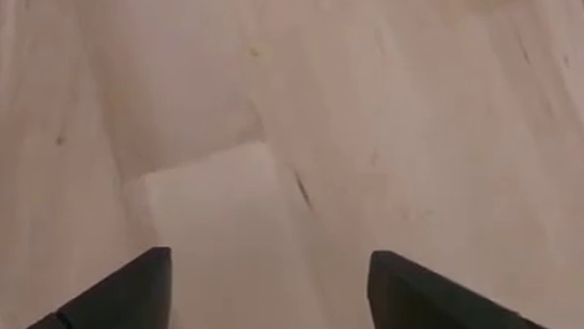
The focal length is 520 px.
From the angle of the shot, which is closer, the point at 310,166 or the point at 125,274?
the point at 125,274

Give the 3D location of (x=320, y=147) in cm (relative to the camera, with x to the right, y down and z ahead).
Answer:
(0.8, -0.5, 16.1)

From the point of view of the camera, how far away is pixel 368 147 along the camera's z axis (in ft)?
0.53

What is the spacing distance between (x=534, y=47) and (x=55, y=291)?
0.16 m

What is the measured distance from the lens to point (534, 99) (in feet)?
0.56

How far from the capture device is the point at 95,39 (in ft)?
0.52

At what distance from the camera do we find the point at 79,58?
158 mm

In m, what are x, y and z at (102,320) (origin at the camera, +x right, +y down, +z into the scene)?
(-0.026, 0.021, 0.069)

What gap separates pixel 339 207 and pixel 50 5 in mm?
110

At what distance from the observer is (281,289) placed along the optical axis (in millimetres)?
153

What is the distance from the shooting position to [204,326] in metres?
0.15

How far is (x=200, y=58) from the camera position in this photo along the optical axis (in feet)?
0.53

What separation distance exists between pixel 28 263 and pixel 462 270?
0.420 ft

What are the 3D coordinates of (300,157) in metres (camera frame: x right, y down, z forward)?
(0.002, -0.002, 0.160)

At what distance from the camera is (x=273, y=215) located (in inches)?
6.16

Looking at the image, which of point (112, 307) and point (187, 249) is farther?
point (187, 249)

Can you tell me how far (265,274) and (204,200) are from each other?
0.03 m

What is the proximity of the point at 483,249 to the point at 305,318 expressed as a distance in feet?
0.18

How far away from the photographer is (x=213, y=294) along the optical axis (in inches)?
5.96

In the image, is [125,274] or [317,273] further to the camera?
[317,273]

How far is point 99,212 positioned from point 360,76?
89 millimetres
